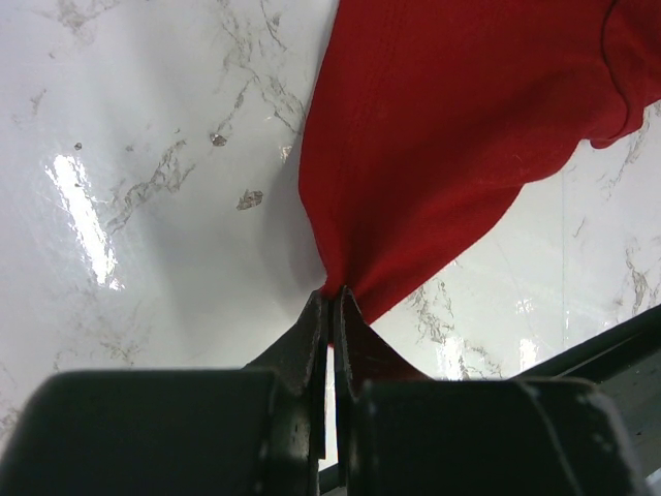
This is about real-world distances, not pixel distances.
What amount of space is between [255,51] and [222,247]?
7.3 centimetres

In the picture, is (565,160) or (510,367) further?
(510,367)

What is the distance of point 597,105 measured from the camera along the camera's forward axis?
199mm

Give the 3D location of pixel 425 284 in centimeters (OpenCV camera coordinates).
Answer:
(4.4, 1.7, 19.8)

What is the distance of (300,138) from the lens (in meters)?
0.16

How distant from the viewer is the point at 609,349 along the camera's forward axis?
27.7 cm

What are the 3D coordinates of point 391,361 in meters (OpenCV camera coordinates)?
(0.012, 0.023, 0.084)

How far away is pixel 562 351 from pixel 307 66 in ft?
0.74

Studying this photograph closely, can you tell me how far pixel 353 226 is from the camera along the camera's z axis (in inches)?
6.55

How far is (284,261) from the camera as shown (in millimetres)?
167

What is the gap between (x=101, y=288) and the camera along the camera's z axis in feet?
0.47

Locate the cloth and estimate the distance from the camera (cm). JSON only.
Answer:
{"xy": [455, 135], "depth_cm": 17.8}

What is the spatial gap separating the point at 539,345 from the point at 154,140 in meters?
0.23

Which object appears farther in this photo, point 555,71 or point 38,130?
point 555,71

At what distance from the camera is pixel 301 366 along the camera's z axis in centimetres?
8.0

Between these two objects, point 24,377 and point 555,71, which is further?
point 555,71

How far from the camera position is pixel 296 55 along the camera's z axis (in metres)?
0.15

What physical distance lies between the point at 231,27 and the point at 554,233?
193 millimetres
